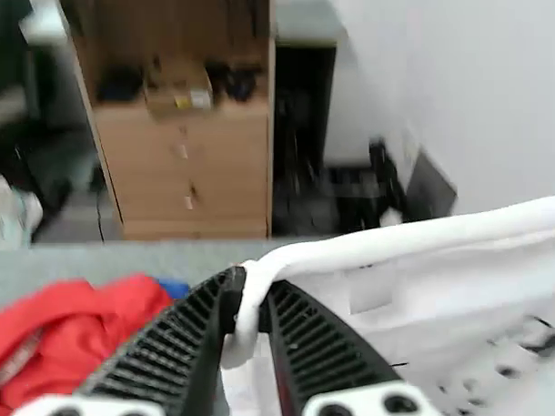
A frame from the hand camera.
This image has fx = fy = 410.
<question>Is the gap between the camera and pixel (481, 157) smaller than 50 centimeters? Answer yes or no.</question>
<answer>no</answer>
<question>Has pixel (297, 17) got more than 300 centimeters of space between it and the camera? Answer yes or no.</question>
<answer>no</answer>
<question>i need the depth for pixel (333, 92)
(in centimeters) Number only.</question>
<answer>160</answer>
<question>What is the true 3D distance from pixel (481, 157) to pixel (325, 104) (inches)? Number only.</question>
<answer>29</answer>
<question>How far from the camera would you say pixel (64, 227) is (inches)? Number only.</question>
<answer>62</answer>
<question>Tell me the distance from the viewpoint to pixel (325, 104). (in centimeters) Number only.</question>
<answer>161</answer>
